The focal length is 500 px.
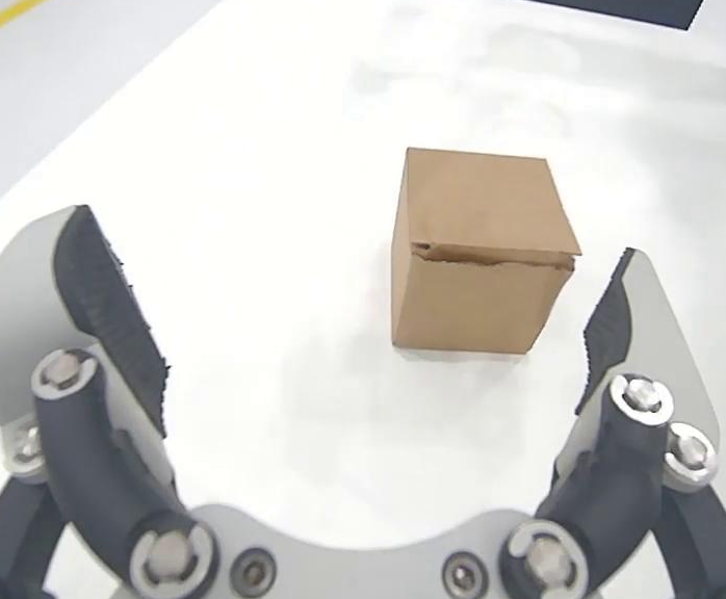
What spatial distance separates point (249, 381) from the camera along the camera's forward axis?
283 millimetres

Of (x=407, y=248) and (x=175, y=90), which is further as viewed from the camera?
(x=175, y=90)

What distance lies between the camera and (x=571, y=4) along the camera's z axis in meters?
1.028

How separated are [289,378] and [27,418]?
8.21 inches

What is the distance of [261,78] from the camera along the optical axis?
44.9 centimetres

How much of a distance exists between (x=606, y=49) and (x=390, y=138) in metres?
0.306

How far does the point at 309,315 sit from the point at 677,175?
0.330 m

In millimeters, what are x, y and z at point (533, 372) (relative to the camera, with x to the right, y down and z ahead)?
(97, 42, 293)

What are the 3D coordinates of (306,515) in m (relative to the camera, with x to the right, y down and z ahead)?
(-0.027, 0.100, 0.245)

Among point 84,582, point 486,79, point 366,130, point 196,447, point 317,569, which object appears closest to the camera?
point 317,569

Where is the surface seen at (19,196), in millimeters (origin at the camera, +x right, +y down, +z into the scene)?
(-252, -74, 347)

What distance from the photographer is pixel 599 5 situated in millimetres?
1017

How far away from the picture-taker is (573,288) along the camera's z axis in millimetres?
330

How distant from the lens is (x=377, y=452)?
0.864 feet

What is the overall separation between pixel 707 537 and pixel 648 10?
127.8 cm

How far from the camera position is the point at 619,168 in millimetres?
401

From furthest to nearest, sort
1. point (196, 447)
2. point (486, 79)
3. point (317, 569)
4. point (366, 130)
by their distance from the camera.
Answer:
point (486, 79), point (366, 130), point (196, 447), point (317, 569)

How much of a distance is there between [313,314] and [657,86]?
434 mm

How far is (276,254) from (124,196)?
128 mm

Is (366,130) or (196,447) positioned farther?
(366,130)

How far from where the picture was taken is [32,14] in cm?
174.6

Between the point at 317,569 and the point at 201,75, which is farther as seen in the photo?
the point at 201,75

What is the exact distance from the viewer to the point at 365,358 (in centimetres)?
29.4
